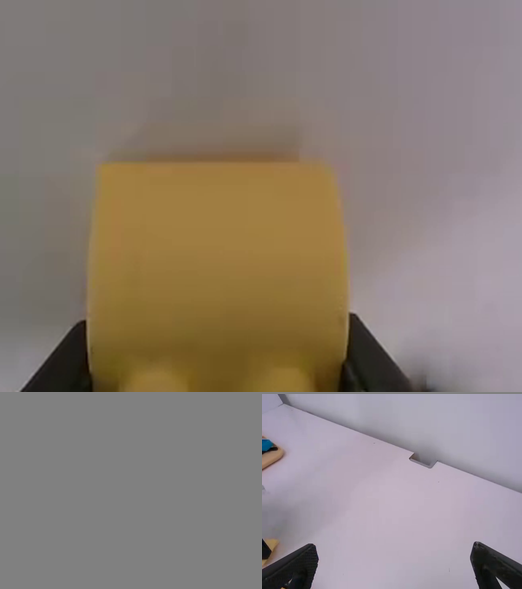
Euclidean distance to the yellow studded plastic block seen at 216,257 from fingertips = 0.027 metres
